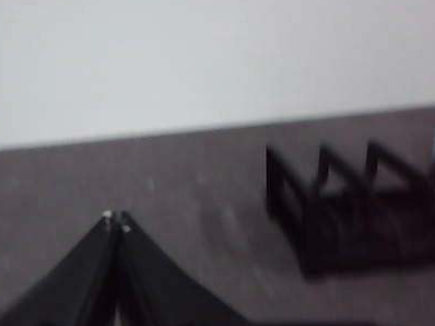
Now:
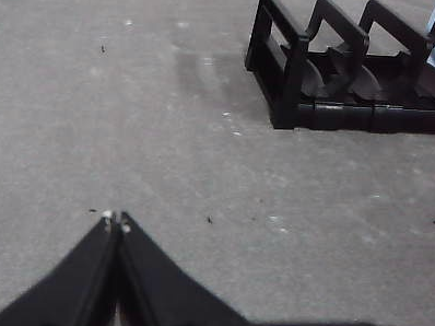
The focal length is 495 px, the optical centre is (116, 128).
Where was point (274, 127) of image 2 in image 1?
[305, 278]
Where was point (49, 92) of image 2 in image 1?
hidden
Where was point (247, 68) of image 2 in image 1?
[270, 218]
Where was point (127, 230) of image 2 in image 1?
on the gripper
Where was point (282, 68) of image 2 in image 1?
[299, 218]
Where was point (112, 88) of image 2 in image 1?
hidden
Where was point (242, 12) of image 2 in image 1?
[255, 157]
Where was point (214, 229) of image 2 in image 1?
out of view
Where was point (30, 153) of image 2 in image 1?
out of view
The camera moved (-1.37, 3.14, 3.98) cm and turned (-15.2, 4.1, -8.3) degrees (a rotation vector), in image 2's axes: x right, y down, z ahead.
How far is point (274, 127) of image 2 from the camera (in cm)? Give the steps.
In image 1: (305, 278)
Lens distortion: small
With the camera's turn undone = (305, 278) rotated by (15.2, -4.1, 8.3) degrees = (245, 162)
Parallax in y = 162 − 127 = 35 px
Pixels from centre = 162 − 128 = 34 px
Depth = (focal length × move down − pixels from centre × move ahead) ÷ parallax = (495 × 3.14 − 34 × 3.98) ÷ 35 = (1554.3 − 135.32) ÷ 35 = 1418.98 ÷ 35 = 40.5 cm
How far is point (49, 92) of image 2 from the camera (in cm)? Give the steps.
In image 1: hidden, so can't triangulate
Depth ≈ 42.6 cm
